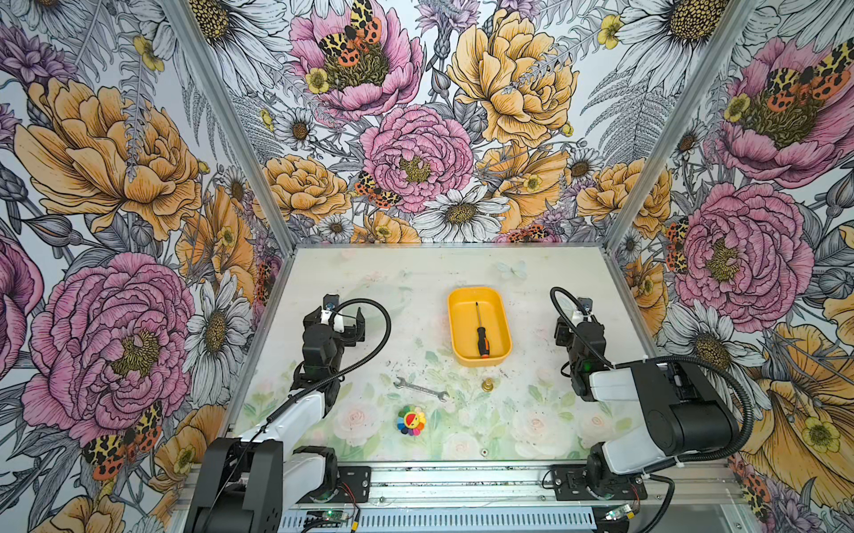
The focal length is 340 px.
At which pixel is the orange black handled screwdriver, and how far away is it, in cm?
(484, 347), 94.2 cm
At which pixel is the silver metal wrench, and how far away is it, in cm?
(402, 384), 90.1 cm
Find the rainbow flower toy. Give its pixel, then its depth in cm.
(411, 418), 83.2 cm
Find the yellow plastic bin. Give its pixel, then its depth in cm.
(493, 312), 105.6 cm
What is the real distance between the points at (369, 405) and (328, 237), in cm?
65.5
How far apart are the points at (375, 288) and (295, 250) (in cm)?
36.9
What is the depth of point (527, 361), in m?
0.95
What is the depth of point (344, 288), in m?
1.12
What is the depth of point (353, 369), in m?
0.63
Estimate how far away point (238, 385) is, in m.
0.95
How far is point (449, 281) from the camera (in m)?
1.14
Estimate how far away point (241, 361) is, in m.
0.98
